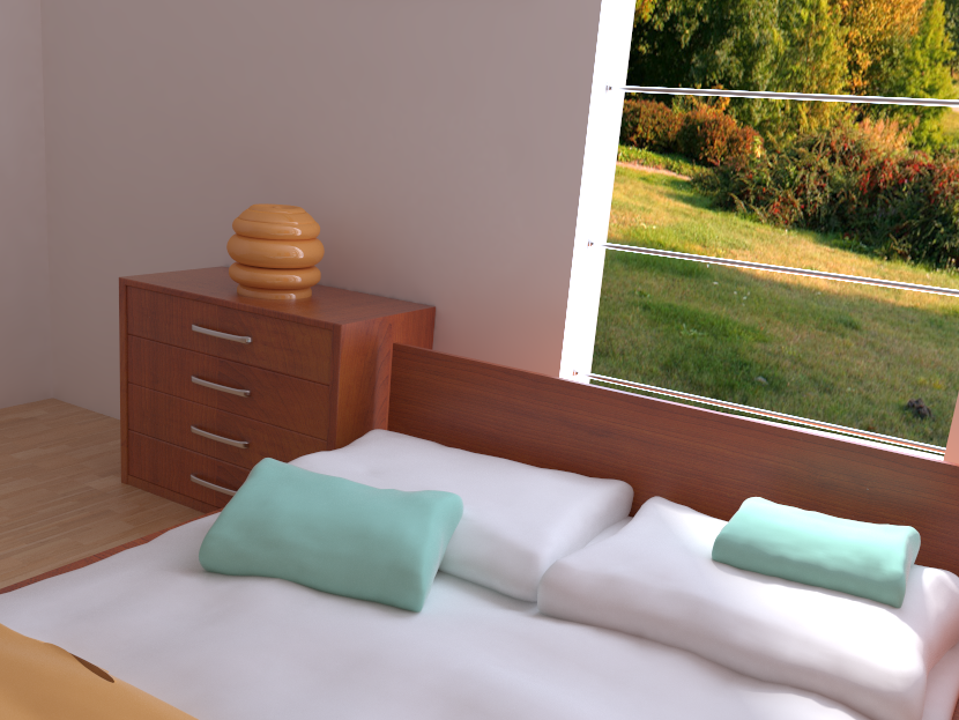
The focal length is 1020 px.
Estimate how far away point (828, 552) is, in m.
1.778
